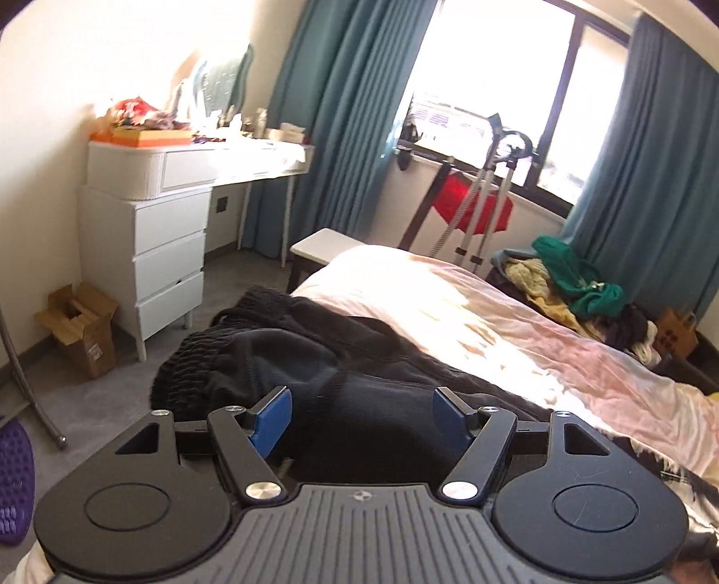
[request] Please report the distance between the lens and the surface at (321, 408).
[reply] 257mm
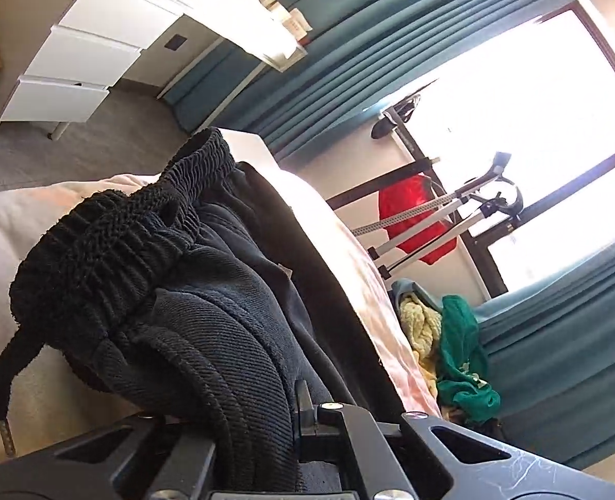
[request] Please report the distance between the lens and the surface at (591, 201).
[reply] 1594mm
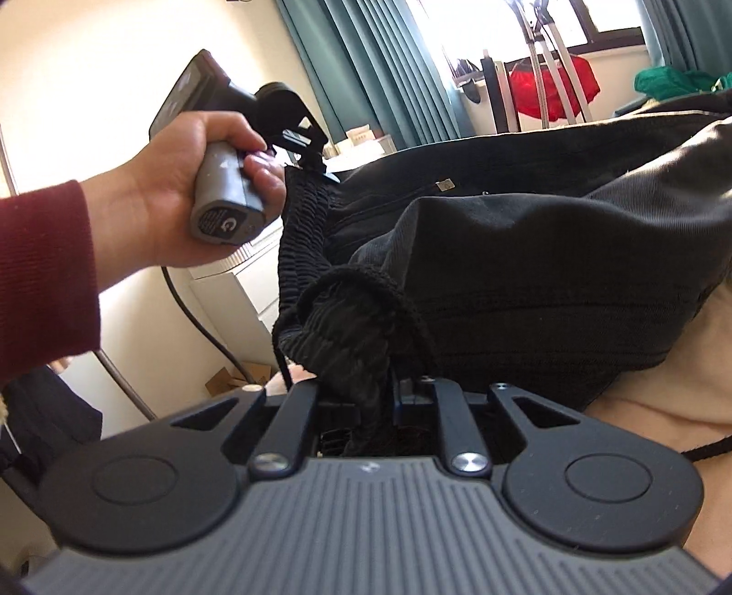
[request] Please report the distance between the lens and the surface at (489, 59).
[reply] 764mm
